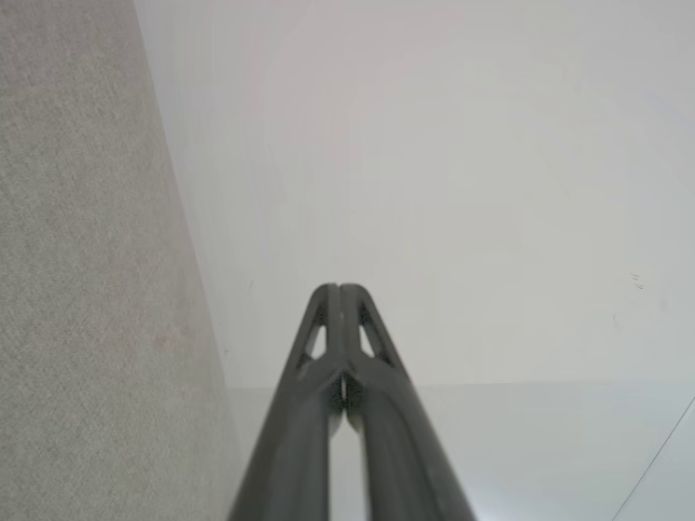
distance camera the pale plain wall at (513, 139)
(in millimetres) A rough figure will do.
approximately 529 millimeters
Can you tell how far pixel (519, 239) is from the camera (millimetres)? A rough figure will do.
approximately 599 millimeters
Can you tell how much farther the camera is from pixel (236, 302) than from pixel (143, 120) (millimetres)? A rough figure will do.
approximately 357 millimeters
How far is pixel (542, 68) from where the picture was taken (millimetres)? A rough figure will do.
approximately 483 millimeters
